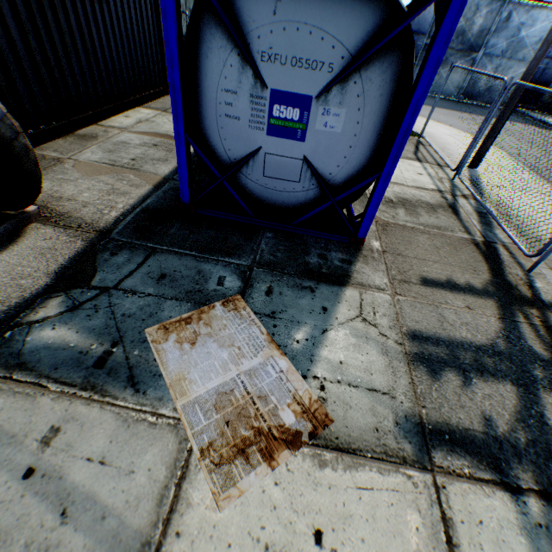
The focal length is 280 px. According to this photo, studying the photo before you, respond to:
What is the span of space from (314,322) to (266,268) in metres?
1.00

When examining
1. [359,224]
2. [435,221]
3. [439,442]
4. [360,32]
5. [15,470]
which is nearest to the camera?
[15,470]

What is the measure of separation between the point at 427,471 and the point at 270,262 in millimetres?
2667

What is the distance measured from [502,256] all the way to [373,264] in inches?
99.6

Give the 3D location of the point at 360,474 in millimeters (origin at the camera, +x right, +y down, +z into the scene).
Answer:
(643, 1504, 2088)

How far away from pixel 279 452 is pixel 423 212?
5.24 metres

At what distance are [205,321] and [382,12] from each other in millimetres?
3629

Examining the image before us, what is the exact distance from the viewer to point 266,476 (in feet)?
6.56

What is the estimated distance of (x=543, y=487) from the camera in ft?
7.20

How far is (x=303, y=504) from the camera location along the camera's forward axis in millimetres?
1910

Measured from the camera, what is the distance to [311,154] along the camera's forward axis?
3.59 m

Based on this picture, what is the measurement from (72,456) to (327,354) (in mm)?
2199

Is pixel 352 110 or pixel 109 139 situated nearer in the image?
pixel 352 110

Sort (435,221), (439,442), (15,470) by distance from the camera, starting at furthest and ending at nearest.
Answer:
(435,221)
(439,442)
(15,470)

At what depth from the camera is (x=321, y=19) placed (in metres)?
2.82

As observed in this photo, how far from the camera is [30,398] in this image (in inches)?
85.0

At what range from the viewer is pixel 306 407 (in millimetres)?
2402

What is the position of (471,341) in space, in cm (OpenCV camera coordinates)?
(228, 76, 322)

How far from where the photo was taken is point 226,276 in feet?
11.3

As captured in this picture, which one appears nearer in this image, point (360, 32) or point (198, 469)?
point (198, 469)

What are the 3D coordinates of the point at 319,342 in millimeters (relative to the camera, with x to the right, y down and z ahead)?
(460, 706, 2916)

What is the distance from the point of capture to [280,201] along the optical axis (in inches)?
167

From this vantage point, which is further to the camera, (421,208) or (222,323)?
(421,208)
